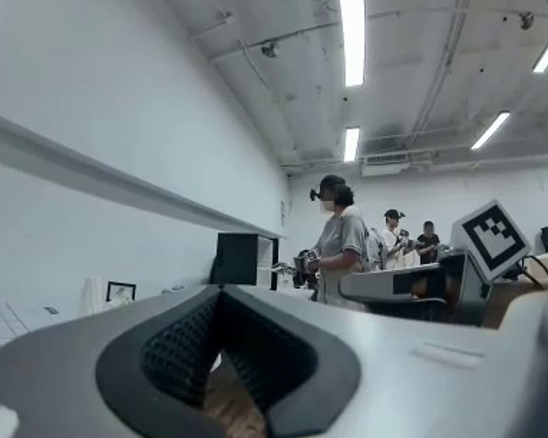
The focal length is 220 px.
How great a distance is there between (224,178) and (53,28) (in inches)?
72.55

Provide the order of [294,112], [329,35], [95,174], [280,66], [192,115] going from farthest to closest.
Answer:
[294,112], [280,66], [329,35], [192,115], [95,174]

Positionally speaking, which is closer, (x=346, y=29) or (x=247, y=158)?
(x=346, y=29)

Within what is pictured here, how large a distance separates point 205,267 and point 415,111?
4.048m

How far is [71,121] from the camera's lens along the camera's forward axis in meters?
0.634

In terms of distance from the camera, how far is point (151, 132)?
114.5 cm

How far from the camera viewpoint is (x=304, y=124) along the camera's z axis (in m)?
3.530

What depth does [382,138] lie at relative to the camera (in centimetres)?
412.5

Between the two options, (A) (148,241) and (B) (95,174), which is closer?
(B) (95,174)

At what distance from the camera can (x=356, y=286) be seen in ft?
0.719

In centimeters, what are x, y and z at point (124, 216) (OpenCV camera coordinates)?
(-91.3, 0.8, 113.5)

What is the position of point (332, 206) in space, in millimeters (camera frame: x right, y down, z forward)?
(440, -92, 1666)

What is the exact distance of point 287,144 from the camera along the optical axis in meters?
3.843

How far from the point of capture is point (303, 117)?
334.3 cm

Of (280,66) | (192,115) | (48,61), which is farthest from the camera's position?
(280,66)

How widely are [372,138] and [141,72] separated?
13.943ft

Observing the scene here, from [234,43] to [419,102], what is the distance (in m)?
3.093

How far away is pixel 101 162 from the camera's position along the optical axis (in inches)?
32.72

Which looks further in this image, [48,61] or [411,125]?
[411,125]

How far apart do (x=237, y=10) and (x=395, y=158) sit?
167.55 inches

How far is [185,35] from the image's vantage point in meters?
1.417

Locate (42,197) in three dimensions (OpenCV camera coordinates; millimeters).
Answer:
(-1044, -56, 641)

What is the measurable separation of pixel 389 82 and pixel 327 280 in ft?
9.390
